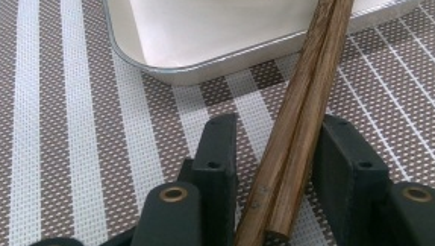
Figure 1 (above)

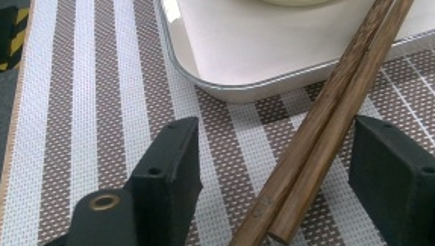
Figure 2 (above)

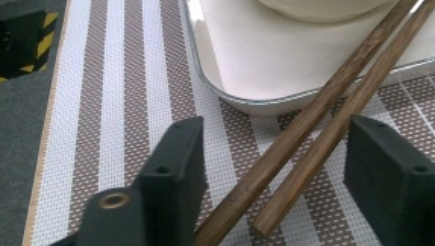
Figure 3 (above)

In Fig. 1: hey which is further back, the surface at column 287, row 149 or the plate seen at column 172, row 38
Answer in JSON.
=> {"estimate": "plate seen at column 172, row 38"}
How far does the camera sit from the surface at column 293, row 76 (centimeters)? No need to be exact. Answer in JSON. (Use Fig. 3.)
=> {"estimate_cm": 15}
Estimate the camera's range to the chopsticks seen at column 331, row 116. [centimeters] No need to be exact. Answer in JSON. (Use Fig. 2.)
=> {"estimate_cm": 9}
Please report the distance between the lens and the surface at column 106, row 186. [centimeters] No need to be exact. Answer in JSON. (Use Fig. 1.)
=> {"estimate_cm": 12}
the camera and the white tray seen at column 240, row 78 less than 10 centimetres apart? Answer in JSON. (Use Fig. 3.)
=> {"estimate": false}
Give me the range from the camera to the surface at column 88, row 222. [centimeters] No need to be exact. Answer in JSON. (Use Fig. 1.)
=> {"estimate_cm": 12}
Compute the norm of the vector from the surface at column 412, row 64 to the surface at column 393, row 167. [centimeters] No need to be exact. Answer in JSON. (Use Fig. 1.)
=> {"estimate_cm": 5}
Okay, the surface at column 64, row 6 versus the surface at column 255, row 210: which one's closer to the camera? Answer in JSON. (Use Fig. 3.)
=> {"estimate": "surface at column 255, row 210"}
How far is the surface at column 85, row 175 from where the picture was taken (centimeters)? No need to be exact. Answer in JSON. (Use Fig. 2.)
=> {"estimate_cm": 13}
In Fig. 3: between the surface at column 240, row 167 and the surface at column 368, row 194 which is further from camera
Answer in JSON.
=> {"estimate": "surface at column 240, row 167"}
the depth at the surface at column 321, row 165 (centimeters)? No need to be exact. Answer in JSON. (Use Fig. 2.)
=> {"estimate_cm": 9}
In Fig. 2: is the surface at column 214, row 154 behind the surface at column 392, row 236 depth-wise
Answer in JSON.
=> {"estimate": true}
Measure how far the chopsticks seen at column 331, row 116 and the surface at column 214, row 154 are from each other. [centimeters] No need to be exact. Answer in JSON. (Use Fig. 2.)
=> {"estimate_cm": 5}
